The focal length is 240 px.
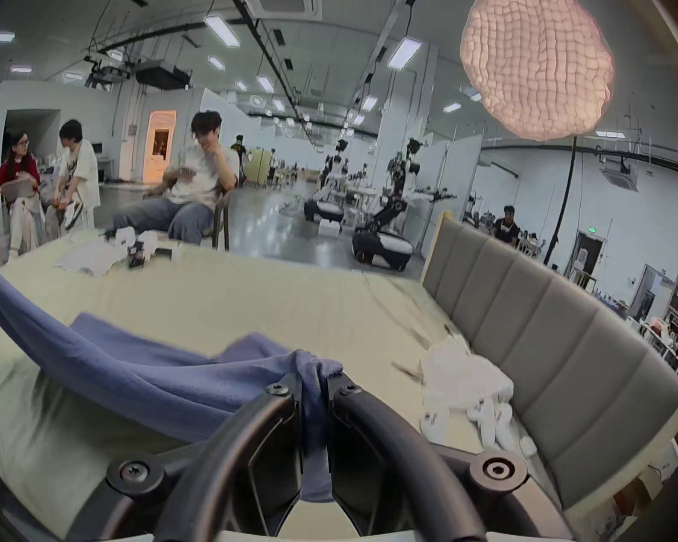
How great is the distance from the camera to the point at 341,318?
0.751 metres

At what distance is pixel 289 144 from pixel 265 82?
7.123 feet

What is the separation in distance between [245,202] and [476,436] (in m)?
5.200

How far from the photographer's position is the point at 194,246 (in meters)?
1.019

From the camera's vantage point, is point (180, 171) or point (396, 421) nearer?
point (396, 421)

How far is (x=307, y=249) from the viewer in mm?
2815

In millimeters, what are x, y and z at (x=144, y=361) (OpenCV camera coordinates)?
(-416, 198, 385)

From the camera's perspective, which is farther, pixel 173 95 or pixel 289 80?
pixel 289 80

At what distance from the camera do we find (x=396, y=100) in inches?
194.02

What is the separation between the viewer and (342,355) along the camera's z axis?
1.957 feet

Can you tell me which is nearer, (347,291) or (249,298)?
(249,298)

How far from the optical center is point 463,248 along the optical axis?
86.9 centimetres

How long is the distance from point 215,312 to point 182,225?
69.0 centimetres

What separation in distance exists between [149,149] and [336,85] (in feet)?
19.933

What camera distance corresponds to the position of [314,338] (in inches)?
24.96

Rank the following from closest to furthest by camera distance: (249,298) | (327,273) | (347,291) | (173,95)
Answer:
(249,298) < (347,291) < (327,273) < (173,95)

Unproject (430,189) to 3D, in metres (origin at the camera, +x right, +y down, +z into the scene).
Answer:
(1.312, -1.151, 3.173)

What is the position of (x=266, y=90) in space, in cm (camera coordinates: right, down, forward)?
(-214.6, -563.1, 593.1)

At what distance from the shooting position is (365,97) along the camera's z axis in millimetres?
5843

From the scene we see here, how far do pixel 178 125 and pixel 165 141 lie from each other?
0.660 m

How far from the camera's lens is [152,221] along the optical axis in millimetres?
1147

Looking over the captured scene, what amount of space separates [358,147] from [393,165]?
180.22 inches

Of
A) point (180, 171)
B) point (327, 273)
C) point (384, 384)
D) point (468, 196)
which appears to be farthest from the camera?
point (468, 196)
